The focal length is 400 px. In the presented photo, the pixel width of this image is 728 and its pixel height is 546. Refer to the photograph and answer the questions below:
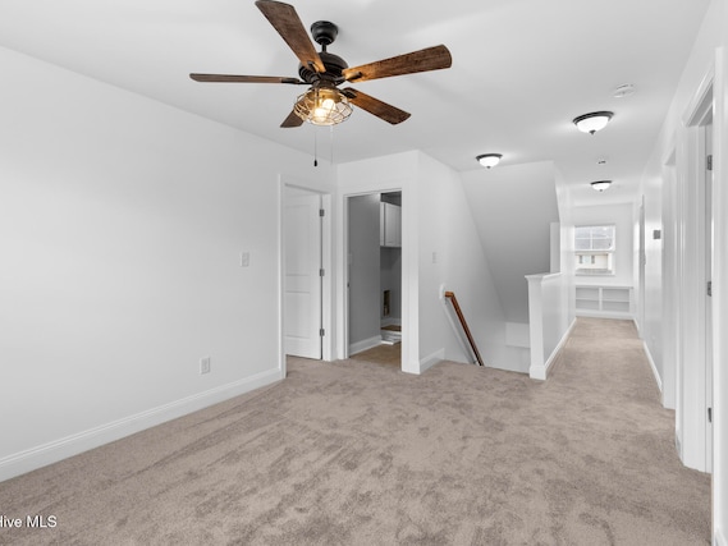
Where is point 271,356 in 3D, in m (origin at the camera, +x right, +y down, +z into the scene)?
(-0.93, 0.84, 3.99)

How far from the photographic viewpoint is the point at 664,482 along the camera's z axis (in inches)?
89.2

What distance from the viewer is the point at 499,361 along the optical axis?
7.42 meters

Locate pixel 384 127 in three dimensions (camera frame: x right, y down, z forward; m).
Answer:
(0.18, -1.29, 3.55)

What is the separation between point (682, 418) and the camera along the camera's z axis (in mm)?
2475

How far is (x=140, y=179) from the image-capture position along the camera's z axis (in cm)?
284

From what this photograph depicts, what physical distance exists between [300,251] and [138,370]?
8.01 ft

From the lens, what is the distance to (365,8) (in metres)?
1.92

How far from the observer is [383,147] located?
4.18 meters

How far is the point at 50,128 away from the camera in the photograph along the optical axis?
239cm

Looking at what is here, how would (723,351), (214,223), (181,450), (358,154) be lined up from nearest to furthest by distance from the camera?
(723,351) → (181,450) → (214,223) → (358,154)

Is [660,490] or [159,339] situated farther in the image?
[159,339]

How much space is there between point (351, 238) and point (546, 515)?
12.9ft

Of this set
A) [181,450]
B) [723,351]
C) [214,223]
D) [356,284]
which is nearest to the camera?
[723,351]

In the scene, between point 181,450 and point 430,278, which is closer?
point 181,450

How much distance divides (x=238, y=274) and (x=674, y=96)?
12.2ft

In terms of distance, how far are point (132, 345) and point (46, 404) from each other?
23.2 inches

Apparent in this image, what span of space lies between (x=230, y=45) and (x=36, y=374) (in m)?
2.25

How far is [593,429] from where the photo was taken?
2.97 metres

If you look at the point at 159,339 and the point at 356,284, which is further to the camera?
the point at 356,284

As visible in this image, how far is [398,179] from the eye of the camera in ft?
14.5

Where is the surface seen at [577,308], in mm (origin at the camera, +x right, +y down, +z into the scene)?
(4737, 795, 9062)

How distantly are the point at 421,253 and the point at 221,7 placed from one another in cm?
301
